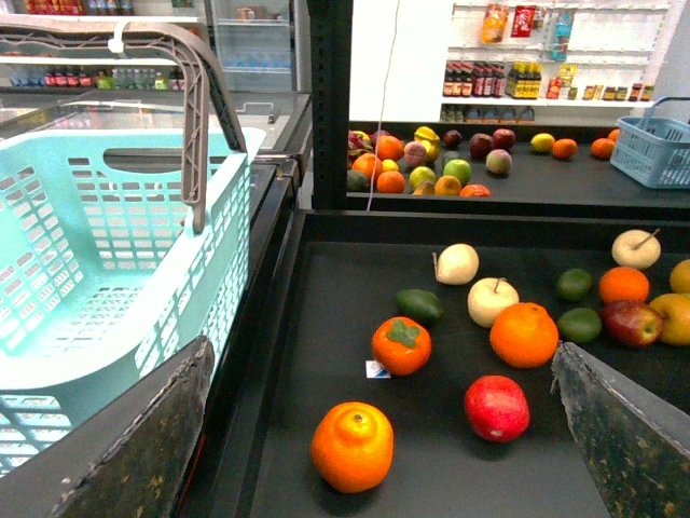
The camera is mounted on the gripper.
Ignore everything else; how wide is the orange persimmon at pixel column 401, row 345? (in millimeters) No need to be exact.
83 millimeters
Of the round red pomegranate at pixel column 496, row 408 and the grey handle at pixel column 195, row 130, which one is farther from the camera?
the round red pomegranate
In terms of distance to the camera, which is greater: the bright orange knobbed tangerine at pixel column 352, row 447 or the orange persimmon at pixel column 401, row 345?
the orange persimmon
